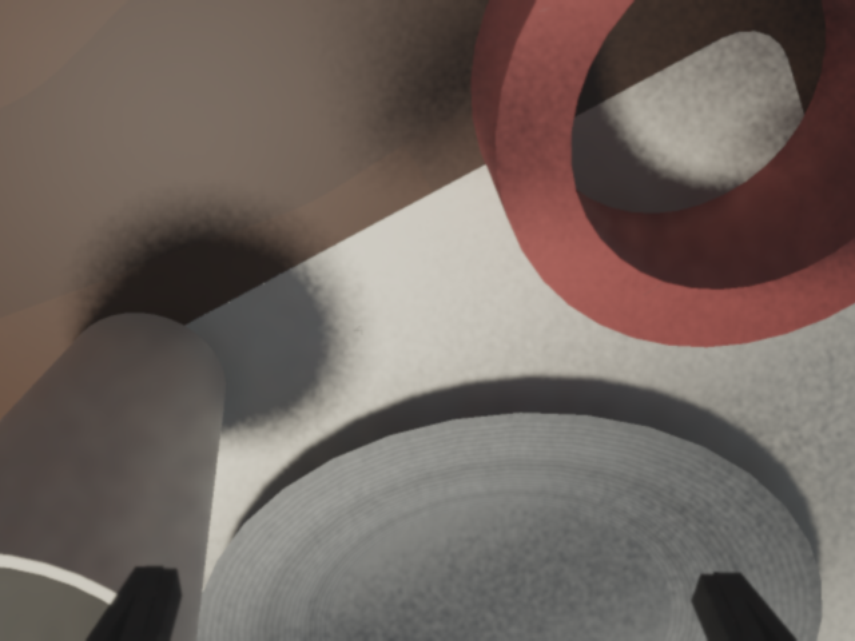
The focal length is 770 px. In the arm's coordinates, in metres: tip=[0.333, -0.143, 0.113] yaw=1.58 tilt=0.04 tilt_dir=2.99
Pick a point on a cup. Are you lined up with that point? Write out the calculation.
Cup: pixel (59, 501)
Where the gripper would land: (407, 244)
Error right in the image ≈ -0.072 m
Error up in the image ≈ -0.016 m
Image right, in the arm's axes = (cos(yaw), sin(yaw)) = (cos(1.58), sin(1.58)) = (-0.009, 1.000)
Image up, in the arm's axes = (-sin(yaw), cos(yaw)) = (-1.000, -0.009)
Move = error right * image right + error up * image up = -0.072 * (-0.009, 1.000) + (-0.016) * (-1.000, -0.009) = (0.017, -0.072) m
New position = tip + move = (0.333, -0.143) + (0.017, -0.072) = (0.350, -0.215) m
Distance to move = sqrt(0.017^2 + (-0.072)^2) = 0.074 m
Lined up (within 0.02 m)? 0.074 >= 0.02, so no
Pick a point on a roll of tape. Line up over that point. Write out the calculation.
Roll of tape: pixel (752, 235)
Where the gripper would land: (407, 244)
Error right in the image ≈ 0.086 m
Error up in the image ≈ 0.015 m
Image right, in the arm's axes = (cos(yaw), sin(yaw)) = (cos(1.58), sin(1.58)) = (-0.009, 1.000)
Image up, in the arm's axes = (-sin(yaw), cos(yaw)) = (-1.000, -0.009)
Move = error right * image right + error up * image up = 0.086 * (-0.009, 1.000) + 0.015 * (-1.000, -0.009) = (-0.016, 0.086) m
New position = tip + move = (0.333, -0.143) + (-0.016, 0.086) = (0.317, -0.057) m
Distance to move = sqrt((-0.016)^2 + 0.086^2) = 0.087 m
Lined up already (within 0.02 m)? 0.087 >= 0.02, so no
